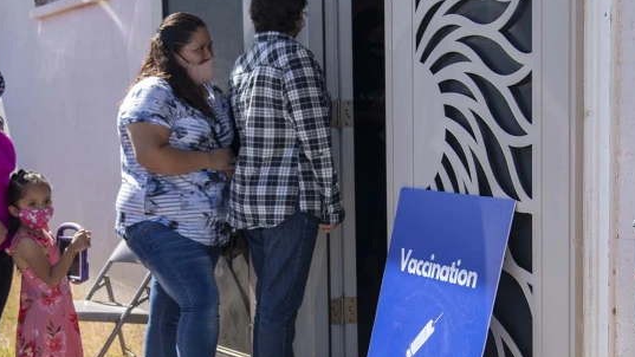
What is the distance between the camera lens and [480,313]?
3.78m

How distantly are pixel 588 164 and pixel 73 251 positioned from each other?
7.08 feet

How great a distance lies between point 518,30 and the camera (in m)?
3.84

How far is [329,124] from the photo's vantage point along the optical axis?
4789mm

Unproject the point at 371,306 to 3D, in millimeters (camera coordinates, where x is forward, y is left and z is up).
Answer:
(5947, -283, -670)

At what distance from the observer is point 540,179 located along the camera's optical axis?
12.2ft

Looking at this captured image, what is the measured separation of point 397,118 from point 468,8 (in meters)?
0.56

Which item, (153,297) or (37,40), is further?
(37,40)

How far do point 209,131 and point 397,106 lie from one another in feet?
2.95

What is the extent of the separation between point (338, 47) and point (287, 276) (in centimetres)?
111

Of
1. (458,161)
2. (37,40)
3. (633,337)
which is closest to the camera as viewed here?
(633,337)

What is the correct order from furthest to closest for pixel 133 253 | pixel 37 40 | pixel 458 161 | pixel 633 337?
pixel 37 40 > pixel 133 253 > pixel 458 161 > pixel 633 337

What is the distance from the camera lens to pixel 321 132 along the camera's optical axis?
473 centimetres

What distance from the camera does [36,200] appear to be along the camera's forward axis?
4.57 meters

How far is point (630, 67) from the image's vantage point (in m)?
3.50

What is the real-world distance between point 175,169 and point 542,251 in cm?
169

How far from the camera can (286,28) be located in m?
4.82

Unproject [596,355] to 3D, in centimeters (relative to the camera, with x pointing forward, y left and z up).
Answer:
(361, -87, -56)

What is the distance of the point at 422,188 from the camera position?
170 inches

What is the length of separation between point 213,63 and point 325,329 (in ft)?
4.45

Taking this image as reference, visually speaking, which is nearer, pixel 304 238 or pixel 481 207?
pixel 481 207

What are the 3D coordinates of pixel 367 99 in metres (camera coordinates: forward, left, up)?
(5.76, -0.25, 0.39)
